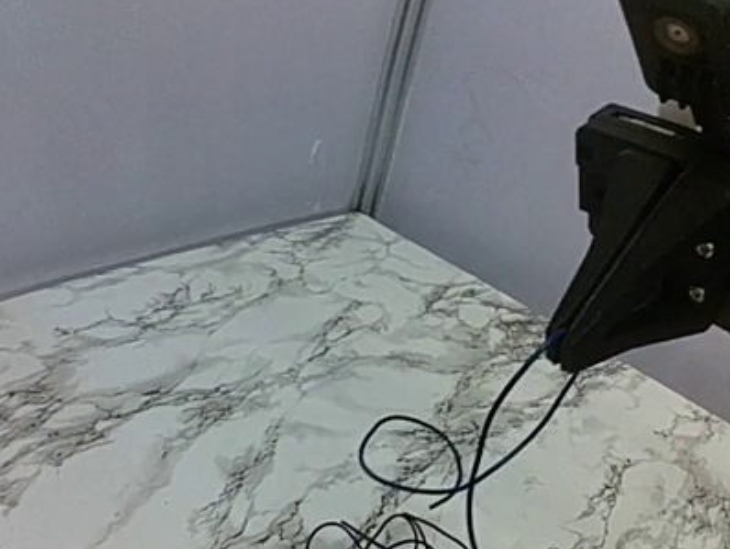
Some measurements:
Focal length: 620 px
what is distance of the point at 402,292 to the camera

about 0.683 metres

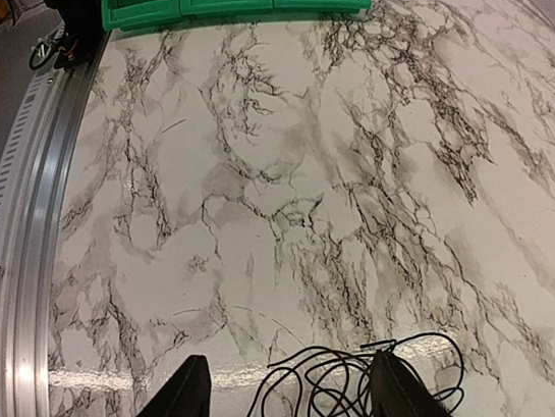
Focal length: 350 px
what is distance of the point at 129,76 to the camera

about 0.385 metres

